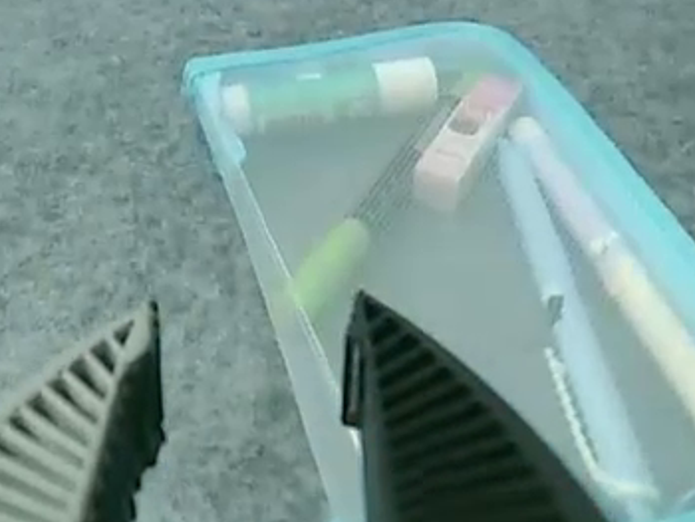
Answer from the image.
Find the distance between the spot at (660,6) and the camera. In mm, please. Digits only. 382
Kindly provide the distance between the spot at (72,233) and the spot at (574,165). In mm, please. Digits only. 173
As seen in the photo, which lies farther from the camera: the spot at (132,118) or the spot at (231,304)? spot at (132,118)
Where along the depth axis is the spot at (551,175), counting from the camera? In mm, please. Digits only. 314
What's the depth of the spot at (574,165) in this frame? In mm, please. Digits only. 314
